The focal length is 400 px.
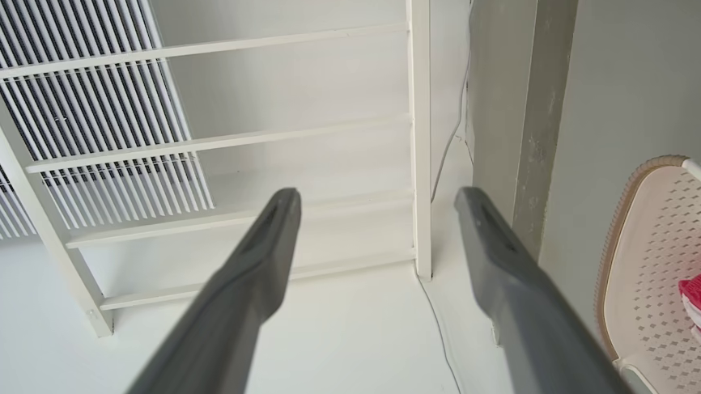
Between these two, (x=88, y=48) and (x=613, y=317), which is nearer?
(x=613, y=317)

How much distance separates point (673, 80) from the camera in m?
0.441

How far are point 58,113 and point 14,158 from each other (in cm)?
11.6

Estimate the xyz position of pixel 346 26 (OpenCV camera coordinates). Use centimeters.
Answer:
(-0.8, -39.9, 89.5)

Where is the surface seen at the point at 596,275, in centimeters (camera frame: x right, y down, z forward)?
(42.4, 13.5, 67.3)

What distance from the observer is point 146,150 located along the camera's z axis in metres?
0.796

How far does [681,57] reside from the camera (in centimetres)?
42.3

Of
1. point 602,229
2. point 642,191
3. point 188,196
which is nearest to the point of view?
point 642,191

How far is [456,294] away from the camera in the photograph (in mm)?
1026

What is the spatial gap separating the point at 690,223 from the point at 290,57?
807 mm

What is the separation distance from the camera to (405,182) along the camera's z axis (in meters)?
1.114

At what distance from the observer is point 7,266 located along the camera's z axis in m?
1.033

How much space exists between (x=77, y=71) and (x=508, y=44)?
79.7cm

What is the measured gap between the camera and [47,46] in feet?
2.285

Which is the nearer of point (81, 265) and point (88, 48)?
point (88, 48)

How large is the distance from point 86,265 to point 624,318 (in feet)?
3.374

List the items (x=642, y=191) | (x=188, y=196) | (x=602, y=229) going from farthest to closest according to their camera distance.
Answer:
(x=188, y=196)
(x=602, y=229)
(x=642, y=191)

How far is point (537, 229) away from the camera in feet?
2.681

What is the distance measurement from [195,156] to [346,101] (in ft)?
1.259

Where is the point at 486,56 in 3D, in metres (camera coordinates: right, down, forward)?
(0.288, -0.297, 0.801)

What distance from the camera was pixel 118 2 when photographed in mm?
676

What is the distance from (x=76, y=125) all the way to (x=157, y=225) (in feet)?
0.833

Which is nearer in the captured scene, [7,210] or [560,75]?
[560,75]
